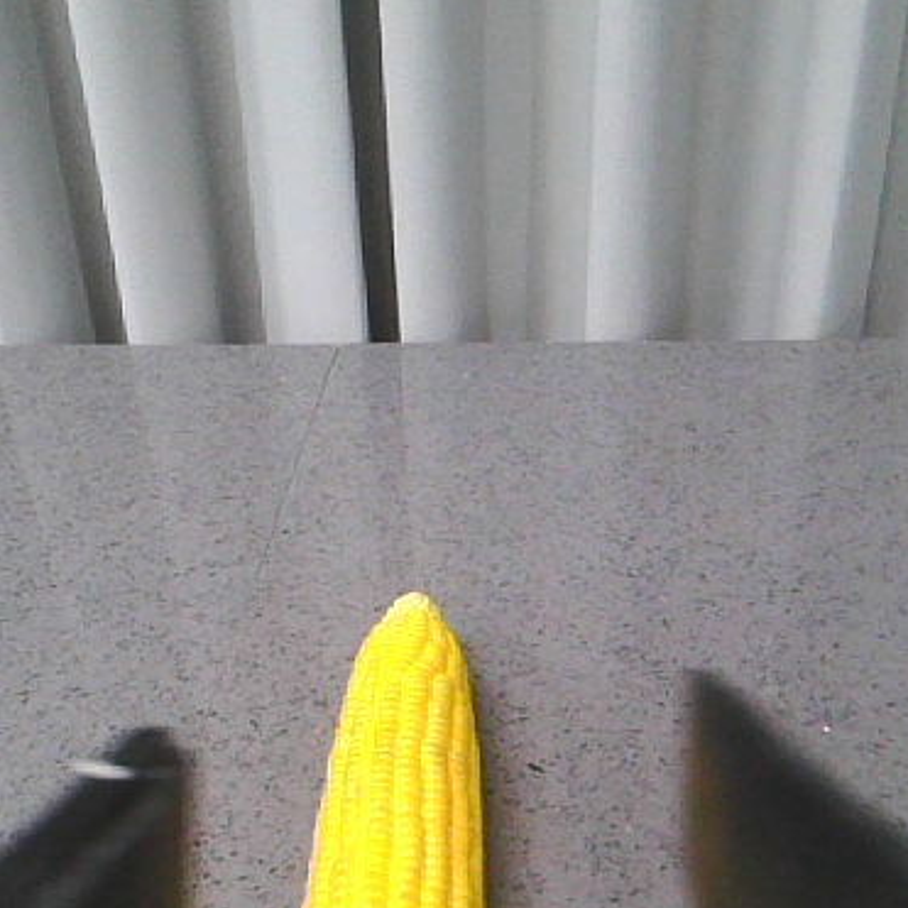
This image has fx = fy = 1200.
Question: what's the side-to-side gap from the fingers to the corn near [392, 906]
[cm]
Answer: 1.2 cm left

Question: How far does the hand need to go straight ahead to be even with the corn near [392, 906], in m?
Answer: 0.163 m

